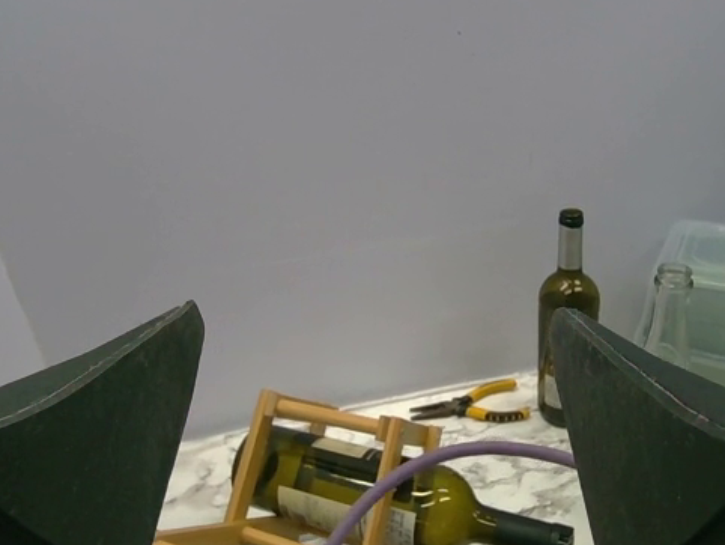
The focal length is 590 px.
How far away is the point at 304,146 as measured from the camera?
712mm

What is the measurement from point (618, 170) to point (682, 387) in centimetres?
77.5

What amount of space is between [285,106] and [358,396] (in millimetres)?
430

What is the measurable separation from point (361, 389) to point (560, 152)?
435mm

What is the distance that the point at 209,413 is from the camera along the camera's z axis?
852 millimetres

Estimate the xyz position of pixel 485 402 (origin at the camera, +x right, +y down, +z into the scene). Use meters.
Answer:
(0.174, 0.184, 0.834)

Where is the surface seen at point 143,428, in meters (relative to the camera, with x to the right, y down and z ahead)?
(-0.043, 0.031, 0.120)

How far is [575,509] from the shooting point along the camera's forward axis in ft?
2.141

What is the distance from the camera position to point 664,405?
0.276ft

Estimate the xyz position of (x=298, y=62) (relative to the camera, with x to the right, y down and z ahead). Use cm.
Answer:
(-7.3, -24.0, 66.8)

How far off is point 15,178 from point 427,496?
563 mm

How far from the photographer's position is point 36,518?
87mm

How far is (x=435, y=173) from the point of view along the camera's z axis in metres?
0.750

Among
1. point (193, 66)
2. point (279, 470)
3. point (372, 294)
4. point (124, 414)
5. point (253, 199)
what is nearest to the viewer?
point (124, 414)

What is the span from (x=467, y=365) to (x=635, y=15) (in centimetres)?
52.7

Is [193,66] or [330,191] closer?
[193,66]

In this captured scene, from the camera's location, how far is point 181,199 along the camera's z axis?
0.718 metres

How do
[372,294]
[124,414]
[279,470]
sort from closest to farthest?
[124,414] → [279,470] → [372,294]

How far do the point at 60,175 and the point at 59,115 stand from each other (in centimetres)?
6.9

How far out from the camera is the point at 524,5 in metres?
0.674

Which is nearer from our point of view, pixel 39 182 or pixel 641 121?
pixel 39 182

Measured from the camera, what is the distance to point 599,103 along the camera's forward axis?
74.0 centimetres

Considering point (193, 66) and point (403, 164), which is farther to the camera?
point (403, 164)
